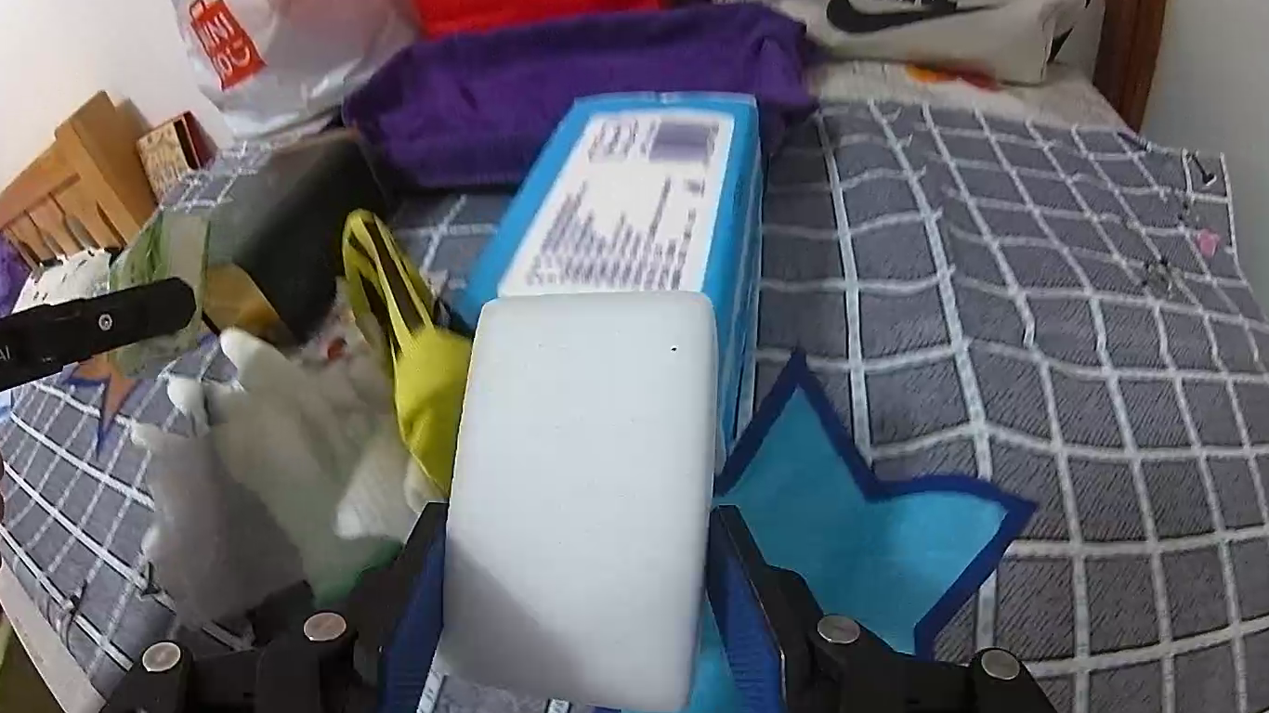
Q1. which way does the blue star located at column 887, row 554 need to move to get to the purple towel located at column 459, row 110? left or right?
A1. left

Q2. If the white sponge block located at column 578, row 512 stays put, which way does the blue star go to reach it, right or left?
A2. left

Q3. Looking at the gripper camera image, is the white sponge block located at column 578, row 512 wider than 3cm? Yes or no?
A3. yes

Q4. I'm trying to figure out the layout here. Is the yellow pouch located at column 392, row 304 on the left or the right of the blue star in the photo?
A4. left

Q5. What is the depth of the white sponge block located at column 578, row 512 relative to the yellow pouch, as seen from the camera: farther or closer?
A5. closer

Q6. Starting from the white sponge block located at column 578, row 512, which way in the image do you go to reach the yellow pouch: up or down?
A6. up

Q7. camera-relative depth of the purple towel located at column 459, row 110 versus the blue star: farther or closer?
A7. farther

